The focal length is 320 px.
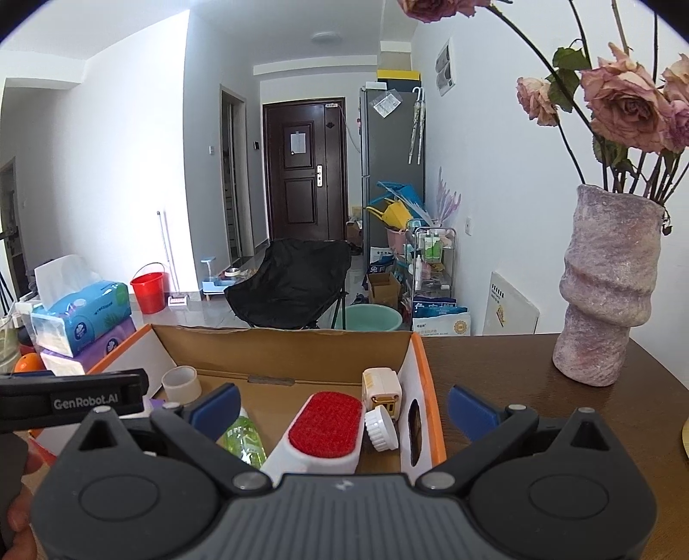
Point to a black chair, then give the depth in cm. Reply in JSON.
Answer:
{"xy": [293, 284], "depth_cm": 157.6}

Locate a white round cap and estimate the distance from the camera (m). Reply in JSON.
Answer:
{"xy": [380, 428], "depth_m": 0.246}

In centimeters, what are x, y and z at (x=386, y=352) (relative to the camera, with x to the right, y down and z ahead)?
(4.1, 4.3, 33.0)

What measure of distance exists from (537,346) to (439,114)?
210.5 cm

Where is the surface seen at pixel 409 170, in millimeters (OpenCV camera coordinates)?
(548, -1208, 2543)

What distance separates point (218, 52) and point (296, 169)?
2040 millimetres

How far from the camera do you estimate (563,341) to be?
1.129 ft

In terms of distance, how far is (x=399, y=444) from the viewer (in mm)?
263

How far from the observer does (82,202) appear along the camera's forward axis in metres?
2.179

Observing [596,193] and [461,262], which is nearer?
[596,193]

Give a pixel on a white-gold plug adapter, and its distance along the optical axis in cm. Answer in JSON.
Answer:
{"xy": [380, 387], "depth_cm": 28.2}

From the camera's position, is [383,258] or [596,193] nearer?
[596,193]

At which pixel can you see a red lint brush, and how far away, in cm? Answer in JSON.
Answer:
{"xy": [324, 424], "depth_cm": 22.3}

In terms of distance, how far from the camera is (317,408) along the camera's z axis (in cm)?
25.1

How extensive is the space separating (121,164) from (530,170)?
9.649 ft

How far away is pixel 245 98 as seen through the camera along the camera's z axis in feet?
10.561

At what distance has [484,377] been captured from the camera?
13.96 inches

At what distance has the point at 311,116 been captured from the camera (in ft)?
12.365

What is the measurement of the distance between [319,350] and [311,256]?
1.269 meters

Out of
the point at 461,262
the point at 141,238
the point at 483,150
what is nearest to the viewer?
the point at 483,150

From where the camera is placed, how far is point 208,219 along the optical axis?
2.690m

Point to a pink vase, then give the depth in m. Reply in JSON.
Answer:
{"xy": [609, 284], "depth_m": 0.255}
